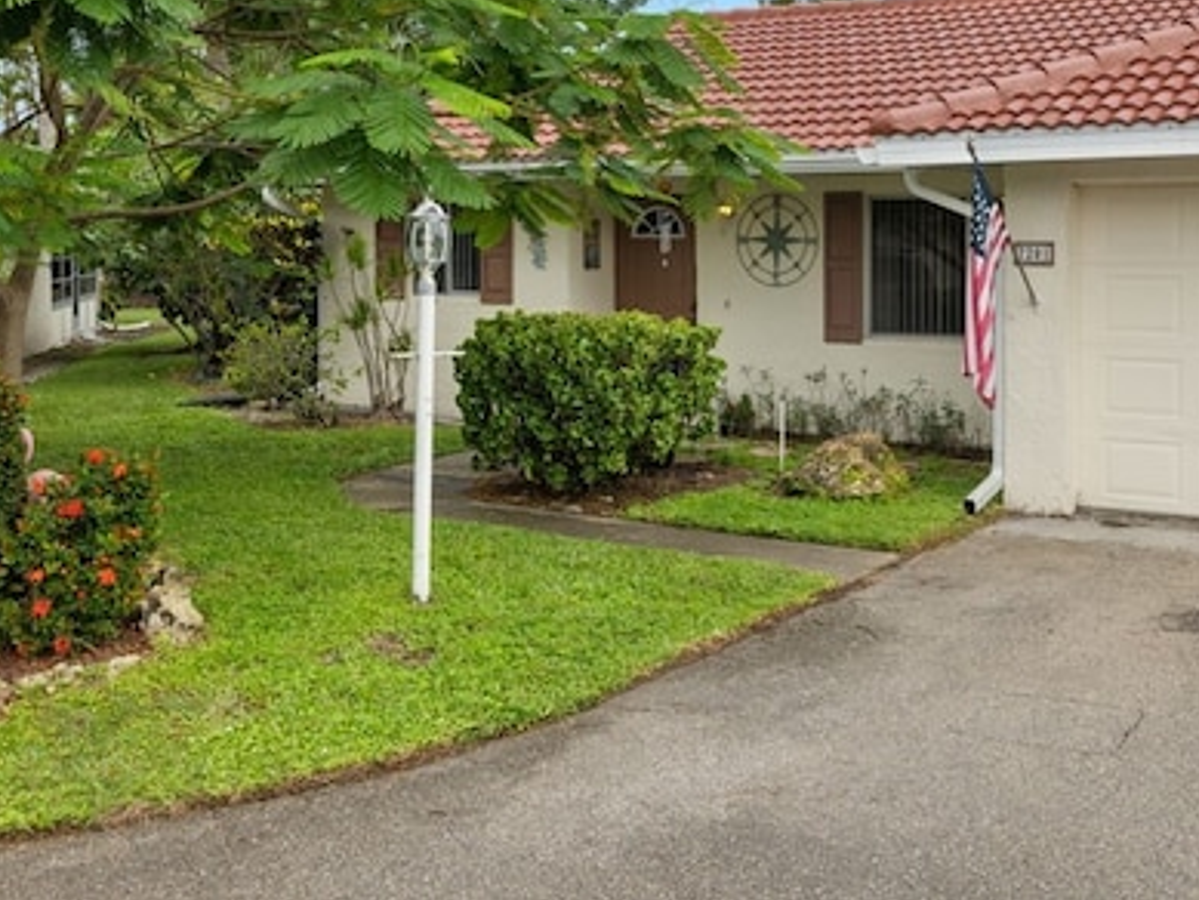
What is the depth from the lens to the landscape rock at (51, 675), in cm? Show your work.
Edges: (15, 689), (79, 668)
Actual span across the line of sight ≈ 28.2 cm
Span in pixels = √((79 - 15)² + (689 - 668)²) = 67 px
Focal length ≈ 1400 px
Distance = focal length · actual span / span in pixels = 1400 · 28.2 / 67 = 589.3 cm
